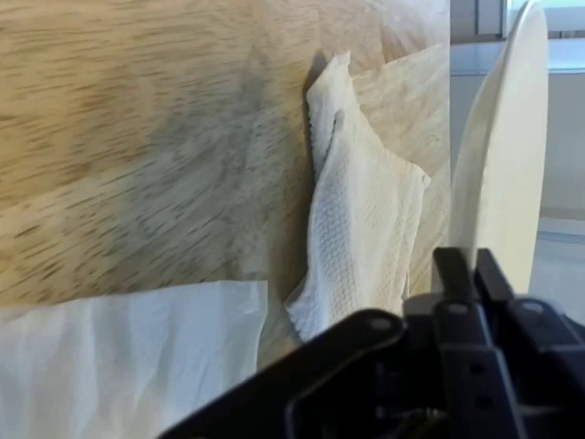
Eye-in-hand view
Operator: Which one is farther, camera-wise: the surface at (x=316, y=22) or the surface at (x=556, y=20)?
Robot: the surface at (x=556, y=20)
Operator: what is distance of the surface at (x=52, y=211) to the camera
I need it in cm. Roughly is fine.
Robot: 19 cm
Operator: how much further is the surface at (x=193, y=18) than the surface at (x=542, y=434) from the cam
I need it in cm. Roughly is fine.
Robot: 15 cm
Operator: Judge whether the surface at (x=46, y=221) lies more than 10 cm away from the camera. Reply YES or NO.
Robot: YES
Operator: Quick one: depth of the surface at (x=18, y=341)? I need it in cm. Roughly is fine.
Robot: 18 cm
